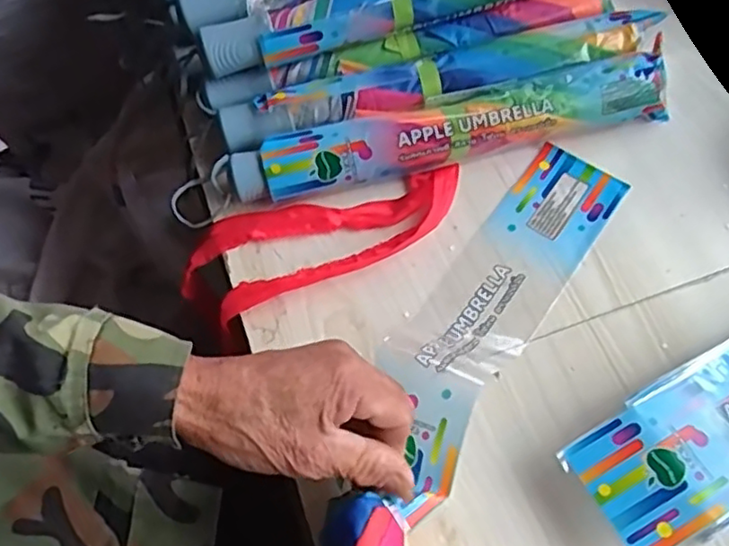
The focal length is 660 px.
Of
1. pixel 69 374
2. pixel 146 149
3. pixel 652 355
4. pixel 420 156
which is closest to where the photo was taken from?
pixel 69 374

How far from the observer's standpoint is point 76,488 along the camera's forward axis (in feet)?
1.523

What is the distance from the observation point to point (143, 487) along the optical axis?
1.551 ft

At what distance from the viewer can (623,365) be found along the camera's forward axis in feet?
1.478

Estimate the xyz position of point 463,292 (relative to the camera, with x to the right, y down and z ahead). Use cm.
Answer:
(7.3, 1.4, 48.0)

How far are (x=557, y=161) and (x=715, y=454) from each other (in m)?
0.242

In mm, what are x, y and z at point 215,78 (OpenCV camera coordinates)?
(-118, -153, 517)

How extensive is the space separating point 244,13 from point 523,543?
435 mm

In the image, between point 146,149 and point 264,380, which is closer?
point 264,380

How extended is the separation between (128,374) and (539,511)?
262mm

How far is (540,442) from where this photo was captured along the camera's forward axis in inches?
16.79

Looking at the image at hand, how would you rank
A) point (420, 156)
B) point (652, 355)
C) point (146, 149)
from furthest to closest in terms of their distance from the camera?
point (146, 149), point (420, 156), point (652, 355)

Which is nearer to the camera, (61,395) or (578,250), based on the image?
(61,395)

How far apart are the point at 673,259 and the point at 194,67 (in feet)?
1.312

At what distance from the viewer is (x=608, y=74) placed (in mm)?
502

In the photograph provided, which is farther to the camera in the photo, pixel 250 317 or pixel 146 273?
pixel 146 273

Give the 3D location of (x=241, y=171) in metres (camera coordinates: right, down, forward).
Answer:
(-0.094, -0.077, 0.498)

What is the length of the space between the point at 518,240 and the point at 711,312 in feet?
0.468

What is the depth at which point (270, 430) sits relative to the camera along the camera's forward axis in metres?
0.341

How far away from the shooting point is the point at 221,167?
51.0 cm

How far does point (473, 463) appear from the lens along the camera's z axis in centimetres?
42.6

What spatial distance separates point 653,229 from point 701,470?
0.186m

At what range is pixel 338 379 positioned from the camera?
0.350 metres
